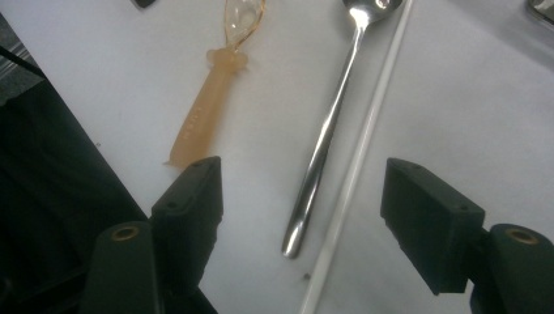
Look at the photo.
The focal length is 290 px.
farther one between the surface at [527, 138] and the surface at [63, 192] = The surface at [63, 192]
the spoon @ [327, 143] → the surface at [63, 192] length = 202mm
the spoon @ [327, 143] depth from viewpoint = 158mm
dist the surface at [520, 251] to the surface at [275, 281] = 108mm
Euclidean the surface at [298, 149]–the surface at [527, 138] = 118mm
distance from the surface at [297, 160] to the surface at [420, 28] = 110mm
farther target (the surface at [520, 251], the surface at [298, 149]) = The surface at [298, 149]
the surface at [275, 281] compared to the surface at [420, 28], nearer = The surface at [275, 281]
